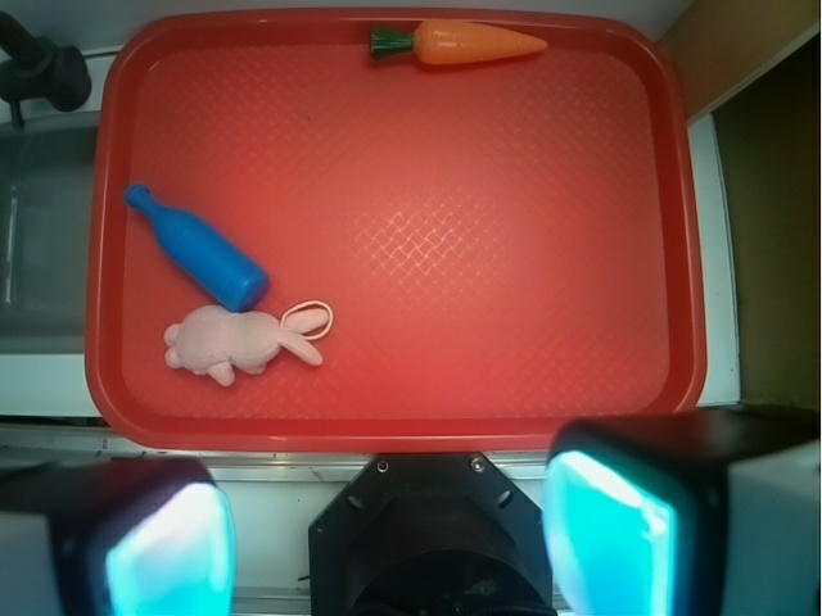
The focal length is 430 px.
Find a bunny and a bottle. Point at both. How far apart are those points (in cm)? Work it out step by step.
Bunny: at (238, 339), depth ~ 24.8 cm
Bottle: at (199, 252), depth ~ 25.5 cm
Gap in the image plane ~ 5.9 cm
Depth gap = 25.5 - 24.8 = 0.7 cm
Distance = sqrt(gap in the image plane**2 + depth gap**2) = sqrt(5.9**2 + 0.7**2) = 5.9 cm
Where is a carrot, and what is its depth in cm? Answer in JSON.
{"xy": [463, 42], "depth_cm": 28.1}
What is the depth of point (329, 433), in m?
0.258
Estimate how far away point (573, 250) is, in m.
0.283
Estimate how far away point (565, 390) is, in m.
0.274
